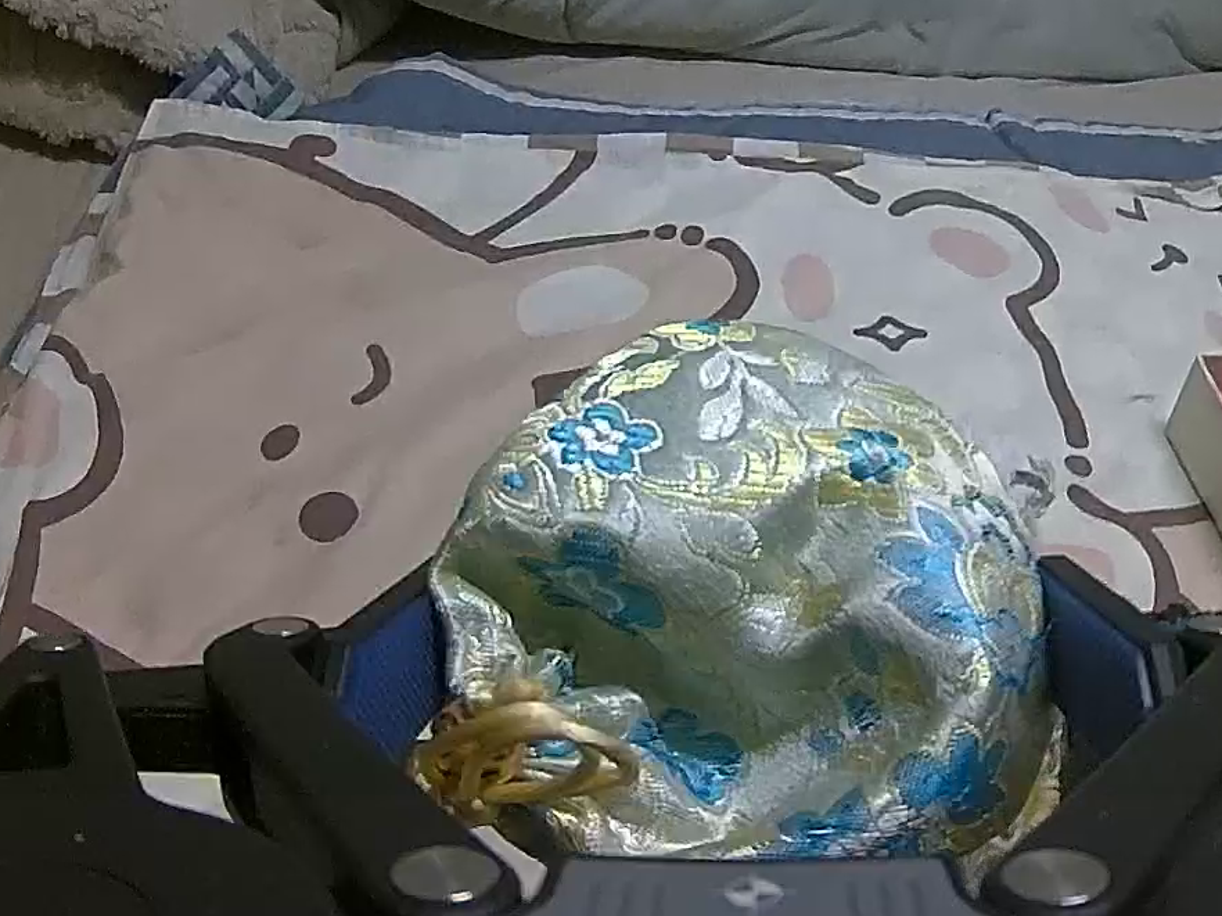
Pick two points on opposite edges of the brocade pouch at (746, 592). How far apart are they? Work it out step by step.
True size ≈ 8.0 cm
Opposite edges: (430, 569), (1046, 615)
Size in pixels = √((1046 - 430)² + (615 - 569)²) = 618 px
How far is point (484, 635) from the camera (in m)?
0.125
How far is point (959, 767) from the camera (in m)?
0.113
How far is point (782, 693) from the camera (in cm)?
11.9
